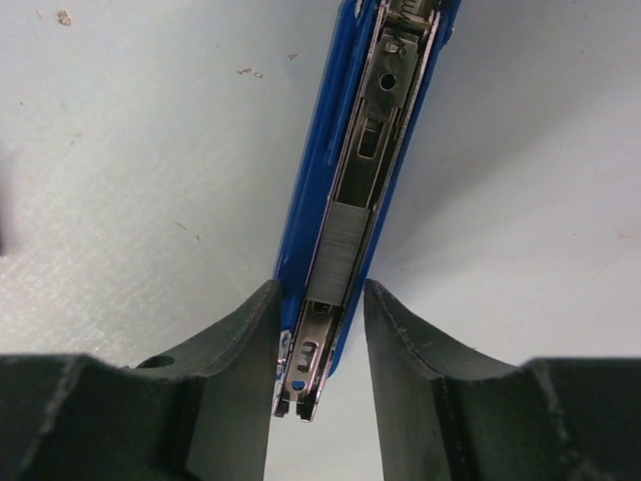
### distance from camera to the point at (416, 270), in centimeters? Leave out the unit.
16.1

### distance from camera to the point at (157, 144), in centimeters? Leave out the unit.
13.7

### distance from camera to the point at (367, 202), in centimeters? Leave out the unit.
12.4

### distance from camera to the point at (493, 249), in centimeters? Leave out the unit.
15.8

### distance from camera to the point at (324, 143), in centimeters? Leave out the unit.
11.8

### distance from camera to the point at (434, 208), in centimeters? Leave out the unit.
15.0

